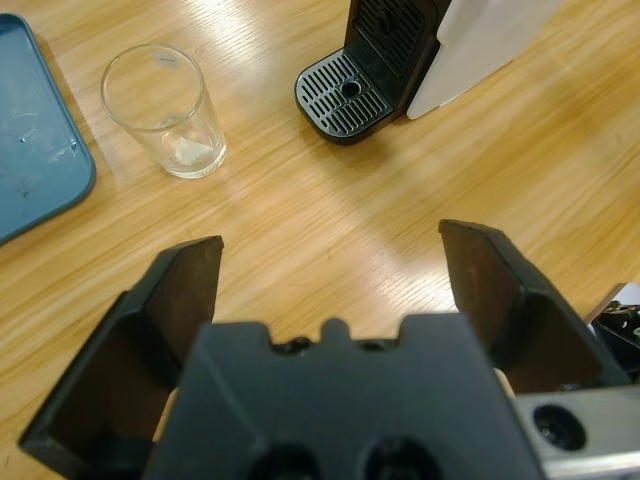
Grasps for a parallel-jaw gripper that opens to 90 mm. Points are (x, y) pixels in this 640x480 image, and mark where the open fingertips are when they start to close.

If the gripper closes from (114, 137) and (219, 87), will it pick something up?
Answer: Yes

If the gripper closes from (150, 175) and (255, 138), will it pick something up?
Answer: No

